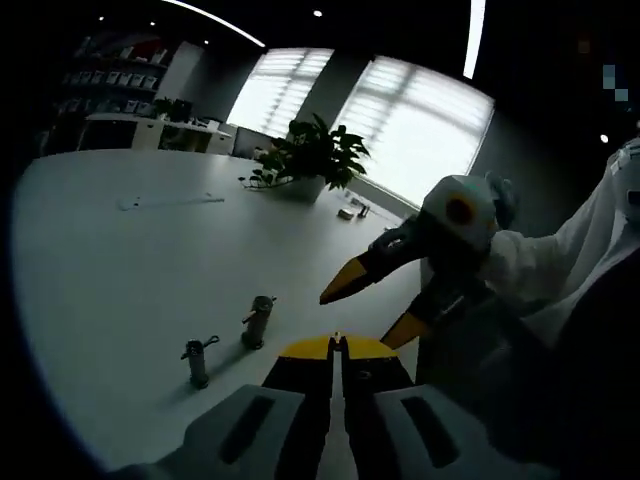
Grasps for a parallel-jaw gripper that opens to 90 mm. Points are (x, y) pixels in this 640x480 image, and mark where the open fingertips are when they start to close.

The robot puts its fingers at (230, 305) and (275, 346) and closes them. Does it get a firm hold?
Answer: Yes

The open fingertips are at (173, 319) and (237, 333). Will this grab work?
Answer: No

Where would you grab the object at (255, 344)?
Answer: [[240, 302], [269, 344]]

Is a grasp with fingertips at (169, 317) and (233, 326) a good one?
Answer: No

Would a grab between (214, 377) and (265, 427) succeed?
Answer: No

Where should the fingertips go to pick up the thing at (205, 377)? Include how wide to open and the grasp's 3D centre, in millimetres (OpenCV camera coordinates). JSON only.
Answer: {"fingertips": [[165, 347], [235, 373]], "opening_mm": 65, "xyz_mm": [-110, 96, 128]}

